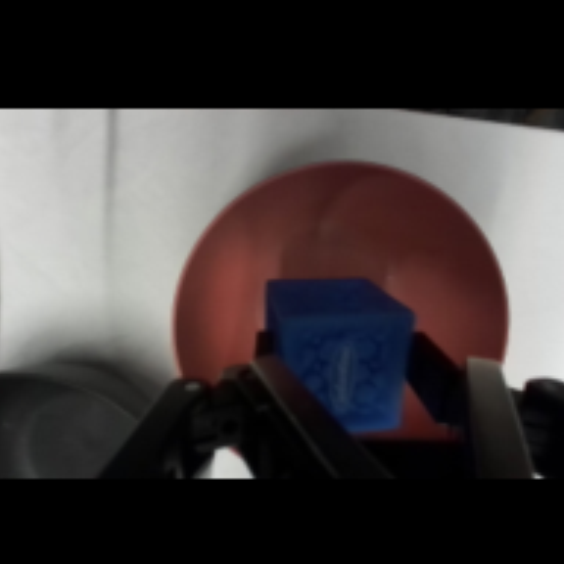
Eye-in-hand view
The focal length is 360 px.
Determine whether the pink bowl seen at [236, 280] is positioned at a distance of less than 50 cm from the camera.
Yes.

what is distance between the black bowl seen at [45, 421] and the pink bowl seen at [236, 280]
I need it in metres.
My estimate is 0.174 m.

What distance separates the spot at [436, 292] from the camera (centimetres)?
Its depth is about 22.1 cm.

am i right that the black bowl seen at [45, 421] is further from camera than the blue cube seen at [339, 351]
Yes.

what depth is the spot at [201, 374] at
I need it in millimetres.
Its depth is about 197 mm.

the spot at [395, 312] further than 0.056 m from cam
Yes.

